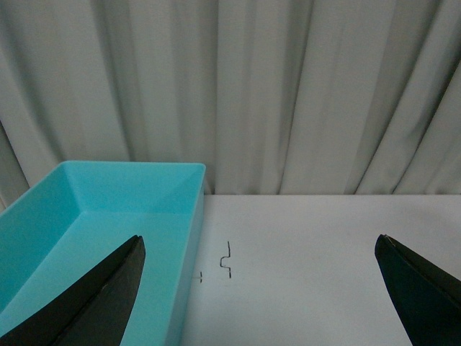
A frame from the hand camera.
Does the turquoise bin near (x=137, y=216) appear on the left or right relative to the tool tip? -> left
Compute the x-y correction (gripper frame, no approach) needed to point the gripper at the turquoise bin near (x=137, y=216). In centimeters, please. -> 17.2 left, 24.3 down
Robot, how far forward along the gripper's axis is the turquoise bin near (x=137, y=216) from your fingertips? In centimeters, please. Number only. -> 32.6
